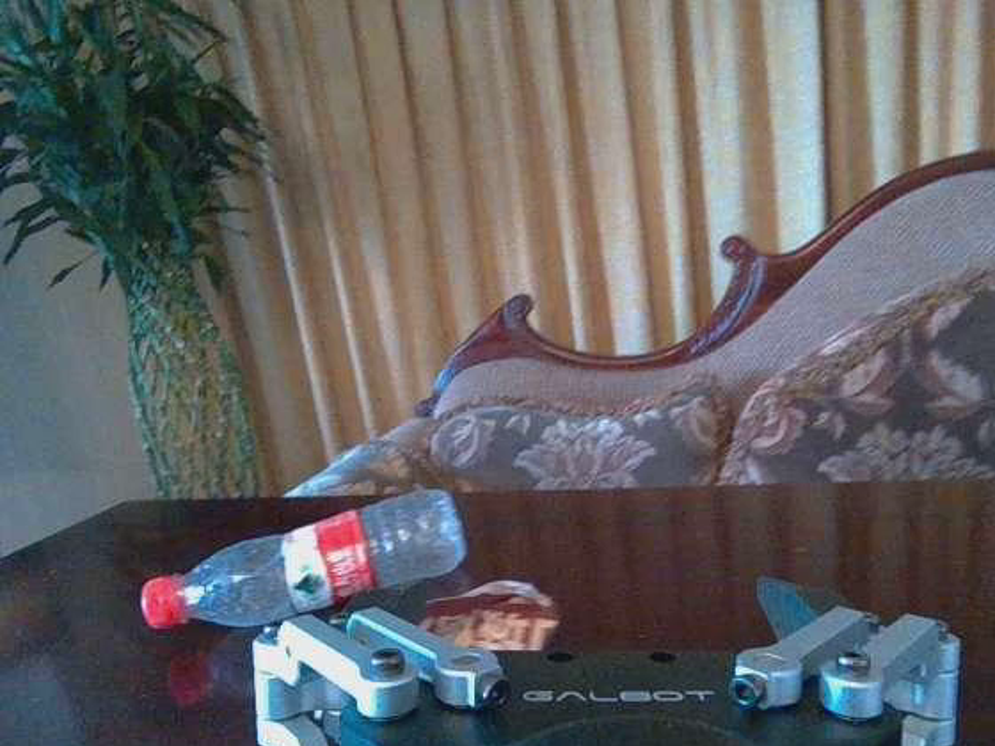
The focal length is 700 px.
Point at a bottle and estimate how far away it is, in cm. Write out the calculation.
Pixel: (258, 581)
Opposite edges: (145, 612), (461, 523)
Span in pixels = sqrt((461 - 145)^2 + (612 - 523)^2) = 328 px
Physical span ≈ 20.8 cm
Distance = focal length * physical span / span in pixels = 700 * 20.8 / 328 = 44.4 cm
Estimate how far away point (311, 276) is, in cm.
254.8
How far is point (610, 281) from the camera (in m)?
2.281
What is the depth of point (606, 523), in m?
0.549
